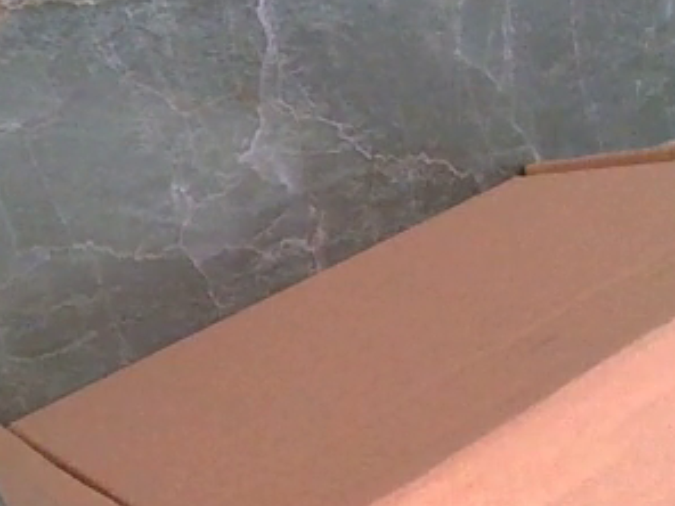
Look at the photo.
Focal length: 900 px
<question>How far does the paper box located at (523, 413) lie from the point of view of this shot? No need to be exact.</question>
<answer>It's 10 cm away.</answer>
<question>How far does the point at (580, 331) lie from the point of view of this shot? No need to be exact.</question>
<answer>It's 12 cm away.</answer>
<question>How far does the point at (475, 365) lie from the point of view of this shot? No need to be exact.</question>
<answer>It's 12 cm away.</answer>
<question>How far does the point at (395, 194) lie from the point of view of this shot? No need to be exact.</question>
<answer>It's 22 cm away.</answer>
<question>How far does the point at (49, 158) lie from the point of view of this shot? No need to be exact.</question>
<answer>It's 17 cm away.</answer>
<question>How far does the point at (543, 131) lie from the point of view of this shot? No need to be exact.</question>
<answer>It's 24 cm away.</answer>
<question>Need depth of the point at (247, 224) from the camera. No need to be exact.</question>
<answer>I'd estimate 19 cm.</answer>
